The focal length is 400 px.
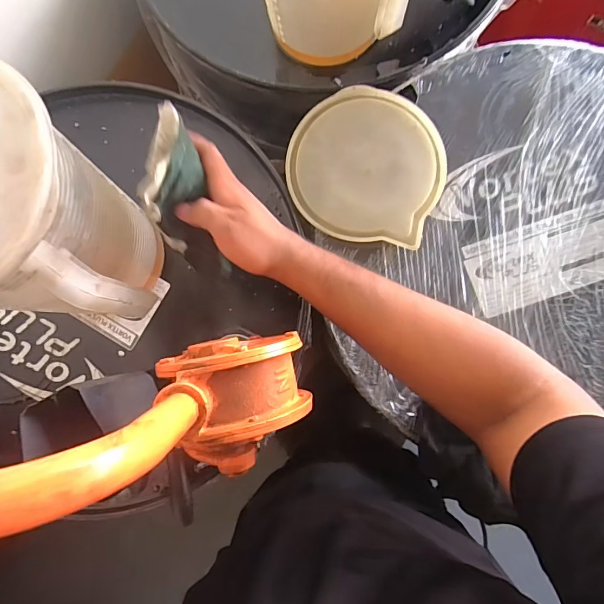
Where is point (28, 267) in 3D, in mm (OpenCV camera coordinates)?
(-208, -27, 308)

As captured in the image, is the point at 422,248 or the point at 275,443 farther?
the point at 275,443

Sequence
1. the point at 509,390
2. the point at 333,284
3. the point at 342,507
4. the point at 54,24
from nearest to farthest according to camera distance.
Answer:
the point at 509,390
the point at 333,284
the point at 342,507
the point at 54,24

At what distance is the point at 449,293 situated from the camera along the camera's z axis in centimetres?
51.4

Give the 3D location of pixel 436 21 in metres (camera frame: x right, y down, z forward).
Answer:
(0.190, -0.398, 0.573)

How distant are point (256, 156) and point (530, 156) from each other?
364mm

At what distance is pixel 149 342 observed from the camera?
1.828 feet

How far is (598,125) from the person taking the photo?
53.6 centimetres

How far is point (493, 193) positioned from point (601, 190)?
0.14 metres

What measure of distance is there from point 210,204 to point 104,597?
77.76 inches

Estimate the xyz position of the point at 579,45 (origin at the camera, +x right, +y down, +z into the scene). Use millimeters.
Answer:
(376, -348, 549)

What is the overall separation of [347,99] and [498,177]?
0.737 ft

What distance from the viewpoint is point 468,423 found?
330mm

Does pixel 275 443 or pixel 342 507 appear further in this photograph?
pixel 275 443

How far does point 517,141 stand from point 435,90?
0.13 meters

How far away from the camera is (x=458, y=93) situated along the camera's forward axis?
0.55m

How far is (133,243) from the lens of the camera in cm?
45.7

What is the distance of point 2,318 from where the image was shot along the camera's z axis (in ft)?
1.83

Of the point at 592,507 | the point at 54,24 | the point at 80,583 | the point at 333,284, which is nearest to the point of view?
the point at 592,507

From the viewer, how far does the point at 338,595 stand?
28.4 centimetres

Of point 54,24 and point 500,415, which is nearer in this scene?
point 500,415

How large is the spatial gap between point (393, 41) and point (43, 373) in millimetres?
671

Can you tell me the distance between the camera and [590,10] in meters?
1.34
